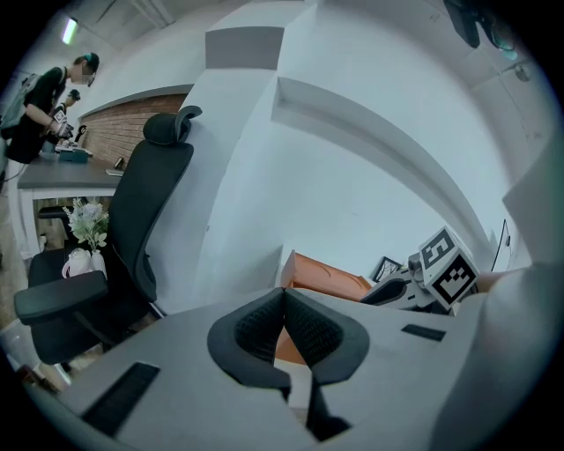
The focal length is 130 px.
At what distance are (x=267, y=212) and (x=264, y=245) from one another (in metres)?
0.17

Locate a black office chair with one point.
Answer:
(142, 230)

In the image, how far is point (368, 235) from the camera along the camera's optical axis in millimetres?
672

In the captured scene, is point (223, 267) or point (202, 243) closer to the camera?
point (202, 243)

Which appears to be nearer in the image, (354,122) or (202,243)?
(202,243)

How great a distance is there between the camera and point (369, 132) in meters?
0.58

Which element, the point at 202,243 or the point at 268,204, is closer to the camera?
the point at 202,243

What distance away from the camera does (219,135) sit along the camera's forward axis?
0.45 metres

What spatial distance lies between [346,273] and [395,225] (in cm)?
56.1

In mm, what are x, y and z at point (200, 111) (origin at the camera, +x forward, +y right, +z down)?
(375, -320, -444)

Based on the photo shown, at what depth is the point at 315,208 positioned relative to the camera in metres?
0.67

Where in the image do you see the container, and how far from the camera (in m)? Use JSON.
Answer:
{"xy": [326, 280], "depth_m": 0.294}

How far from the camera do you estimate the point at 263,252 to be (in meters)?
0.71

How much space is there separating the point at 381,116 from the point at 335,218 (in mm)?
560

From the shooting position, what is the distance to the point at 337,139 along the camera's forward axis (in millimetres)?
615

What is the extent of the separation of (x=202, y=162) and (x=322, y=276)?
0.60 meters

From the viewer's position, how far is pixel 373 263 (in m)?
0.69

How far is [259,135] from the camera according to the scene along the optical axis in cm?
58.9

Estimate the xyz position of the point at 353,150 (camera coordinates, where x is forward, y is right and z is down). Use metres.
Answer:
(0.618, 0.386, -0.407)
